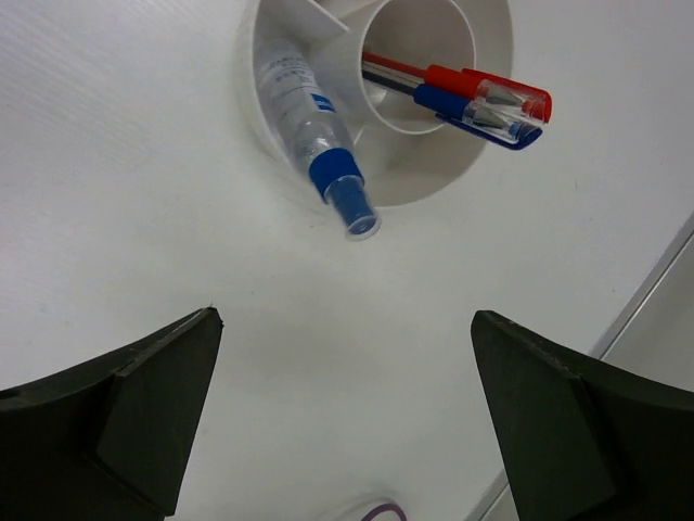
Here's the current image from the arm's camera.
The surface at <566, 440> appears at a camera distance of 8.4 cm.
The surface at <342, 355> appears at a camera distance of 38.2 cm.
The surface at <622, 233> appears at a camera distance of 46.1 cm.
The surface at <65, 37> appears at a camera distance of 23.7 cm.
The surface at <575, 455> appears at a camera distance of 8.1 cm.
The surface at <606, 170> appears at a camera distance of 42.0 cm.
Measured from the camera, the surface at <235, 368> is 34.9 cm away.
